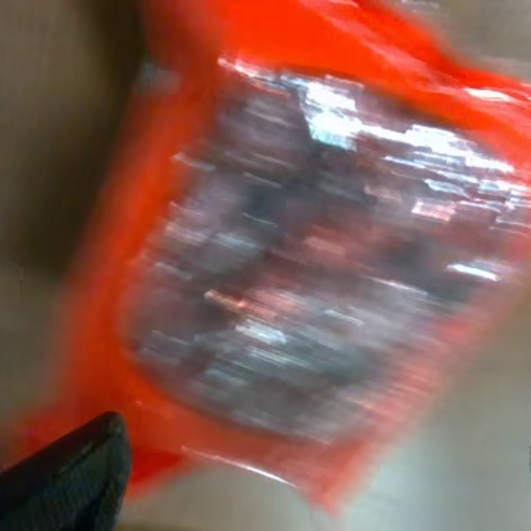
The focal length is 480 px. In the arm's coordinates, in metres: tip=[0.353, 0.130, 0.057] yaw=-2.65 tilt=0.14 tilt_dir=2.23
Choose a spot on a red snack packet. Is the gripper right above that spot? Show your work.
Red snack packet: pixel (335, 252)
Spot straight below the gripper: (324, 261)
Error right in the image ≈ 0.004 m
Error up in the image ≈ 0.003 m
Image right, in the arm's axes = (cos(yaw), sin(yaw)) = (cos(-2.65), sin(-2.65)) = (-0.882, -0.472)
Image up, in the arm's axes = (-sin(yaw), cos(yaw)) = (0.472, -0.882)
Move = error right · image right + error up · image up = 0.004 · (-0.882, -0.472) + 0.003 · (0.472, -0.882) = (-0.002, -0.005) m
Target = tip + move = (0.353, 0.130) + (-0.002, -0.005) = (0.351, 0.125) m
Distance to move = √((-0.002)² + (-0.005)²) = 0.005 m
Lined up (within 0.02 m)? 0.005 < 0.02, so yes
